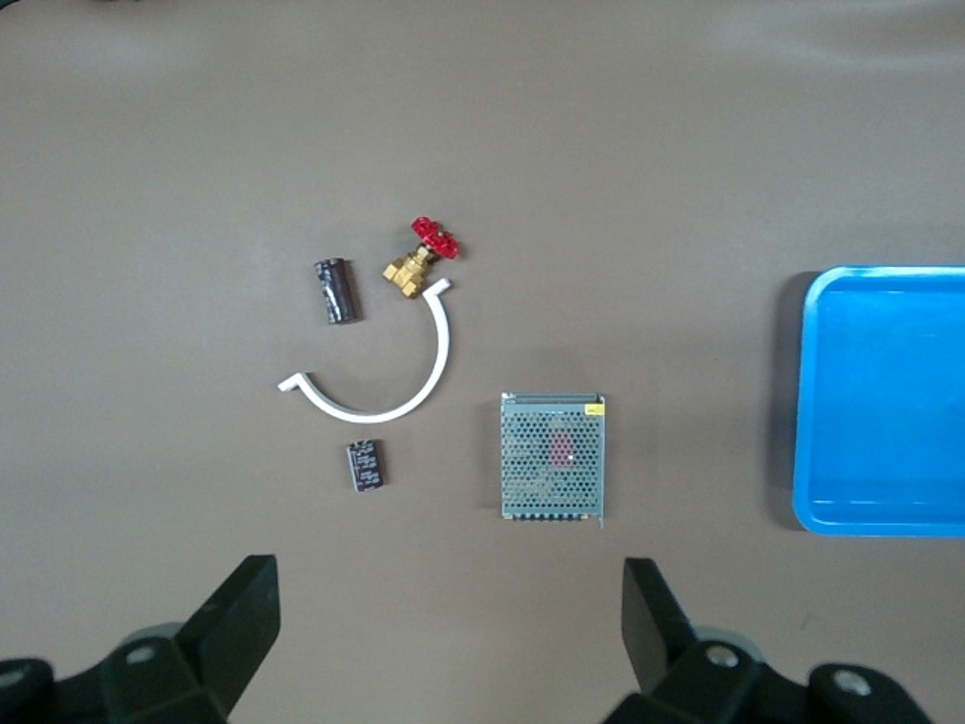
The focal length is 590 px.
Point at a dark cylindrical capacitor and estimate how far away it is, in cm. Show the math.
Pixel: (333, 270)
Endpoints: (329, 260), (345, 322)
Span in the image = sqrt((345 - 329)^2 + (322 - 260)^2) = 64 px
Physical span ≈ 6.1 cm
Distance = focal length * physical span / span in the image = 590 * 6.1 / 64 = 56.2 cm
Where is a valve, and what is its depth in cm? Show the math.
Pixel: (407, 272)
Endpoints: (394, 283), (443, 229)
Span in the image = sqrt((443 - 394)^2 + (283 - 229)^2) = 73 px
Physical span ≈ 7.0 cm
Distance = focal length * physical span / span in the image = 590 * 7.0 / 73 = 56.6 cm
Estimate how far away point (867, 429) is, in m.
0.590
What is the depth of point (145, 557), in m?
0.627
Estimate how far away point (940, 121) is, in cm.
56.0
